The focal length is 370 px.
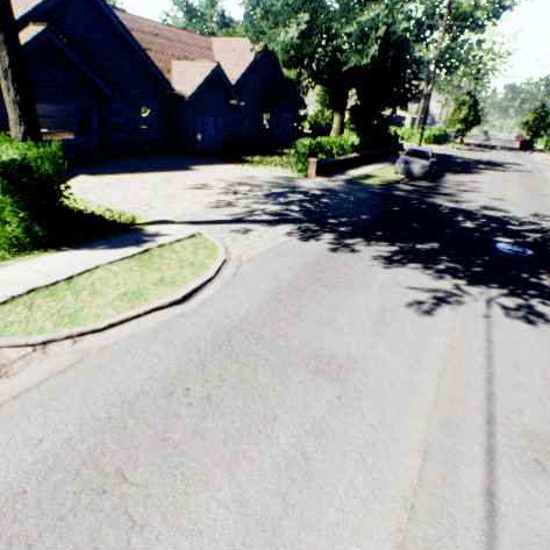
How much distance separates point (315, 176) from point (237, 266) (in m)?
11.6

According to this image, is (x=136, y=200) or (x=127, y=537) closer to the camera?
(x=127, y=537)

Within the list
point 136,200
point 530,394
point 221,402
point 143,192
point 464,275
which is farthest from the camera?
point 143,192

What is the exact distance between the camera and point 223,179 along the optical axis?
54.7ft

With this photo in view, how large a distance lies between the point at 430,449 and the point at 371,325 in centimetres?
251

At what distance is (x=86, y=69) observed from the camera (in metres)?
15.7

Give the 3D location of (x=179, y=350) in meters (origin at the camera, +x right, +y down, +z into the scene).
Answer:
(-1.35, 1.07, 5.55)

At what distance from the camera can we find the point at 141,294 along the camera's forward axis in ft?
22.1

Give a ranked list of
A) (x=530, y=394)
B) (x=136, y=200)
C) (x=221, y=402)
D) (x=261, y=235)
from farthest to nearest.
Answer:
(x=136, y=200), (x=261, y=235), (x=530, y=394), (x=221, y=402)

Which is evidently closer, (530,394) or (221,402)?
(221,402)

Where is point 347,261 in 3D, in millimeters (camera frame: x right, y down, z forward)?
(1784, -363, 9013)

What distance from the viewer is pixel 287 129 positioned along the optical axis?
34226 mm

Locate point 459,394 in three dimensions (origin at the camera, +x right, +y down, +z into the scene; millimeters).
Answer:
(2531, 1618, 5058)

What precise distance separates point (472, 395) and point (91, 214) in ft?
33.2

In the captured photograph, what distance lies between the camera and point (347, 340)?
19.8ft

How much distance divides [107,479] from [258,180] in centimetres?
1474

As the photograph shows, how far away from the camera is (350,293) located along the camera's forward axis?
748 cm

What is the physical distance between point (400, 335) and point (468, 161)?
33.3 metres

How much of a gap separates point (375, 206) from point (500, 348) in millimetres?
9045

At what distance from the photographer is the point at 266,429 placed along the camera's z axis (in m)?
4.37

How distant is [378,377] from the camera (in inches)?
208

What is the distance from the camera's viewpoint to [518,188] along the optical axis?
68.6 feet

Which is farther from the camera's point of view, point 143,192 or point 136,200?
point 143,192
